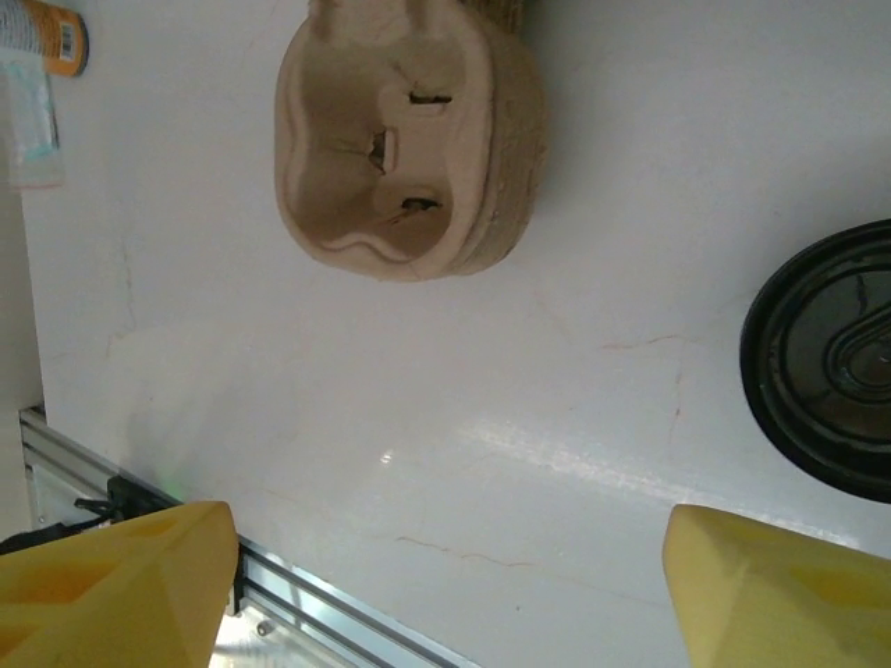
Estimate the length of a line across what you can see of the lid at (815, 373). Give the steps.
True size ≈ 7.7 cm
Edges: (815, 244), (815, 476)
Size in the image = 476 − 244 = 232 px
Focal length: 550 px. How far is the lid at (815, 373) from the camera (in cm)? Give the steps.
Distance = focal length × true size / size in the image = 550 × 7.7 / 232 = 18.3 cm
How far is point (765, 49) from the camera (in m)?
0.211
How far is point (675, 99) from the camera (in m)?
0.230
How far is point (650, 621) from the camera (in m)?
0.273
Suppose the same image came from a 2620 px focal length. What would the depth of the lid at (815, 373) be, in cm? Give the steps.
Distance = focal length × true size / size in the image = 2620 × 7.7 / 232 = 87.0 cm
